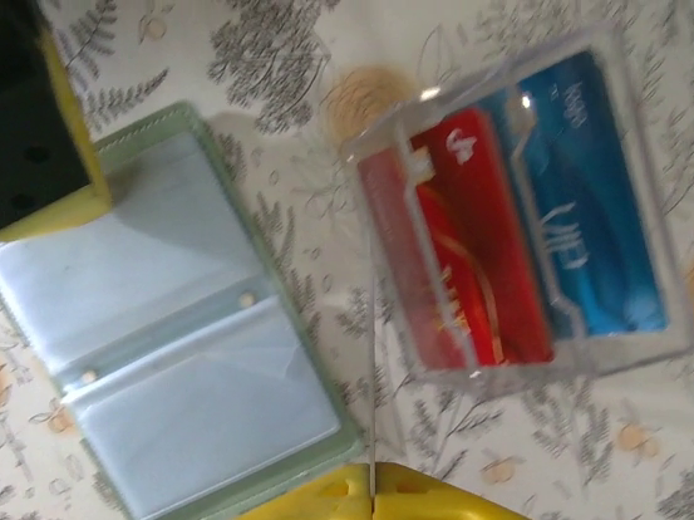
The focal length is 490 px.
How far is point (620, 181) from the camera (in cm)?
14.7
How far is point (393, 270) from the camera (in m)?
0.20
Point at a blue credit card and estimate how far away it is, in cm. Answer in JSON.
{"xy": [585, 201], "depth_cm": 15.5}
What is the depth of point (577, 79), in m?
0.14
